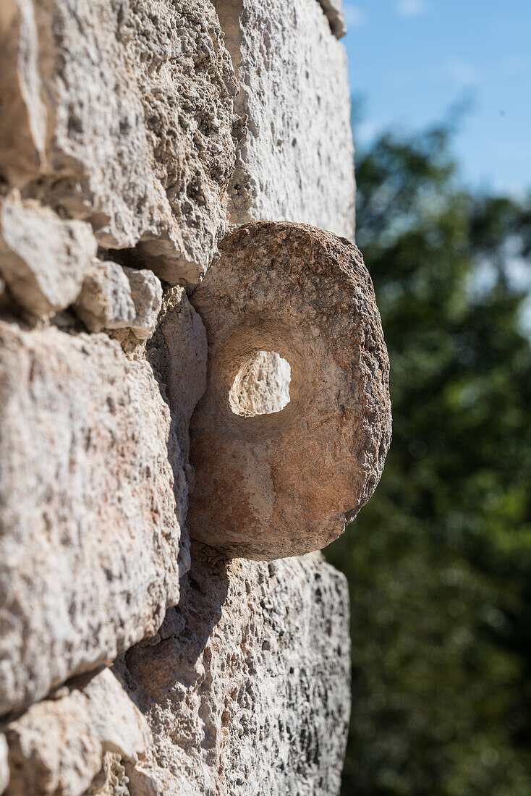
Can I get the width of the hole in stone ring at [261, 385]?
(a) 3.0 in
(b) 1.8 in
(b)
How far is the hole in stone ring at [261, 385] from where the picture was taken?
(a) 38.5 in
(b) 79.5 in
(a)
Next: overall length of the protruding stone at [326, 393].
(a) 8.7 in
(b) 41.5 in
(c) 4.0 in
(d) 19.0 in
(a)
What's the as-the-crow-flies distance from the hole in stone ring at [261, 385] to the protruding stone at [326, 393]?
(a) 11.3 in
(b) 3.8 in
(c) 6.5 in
(c)
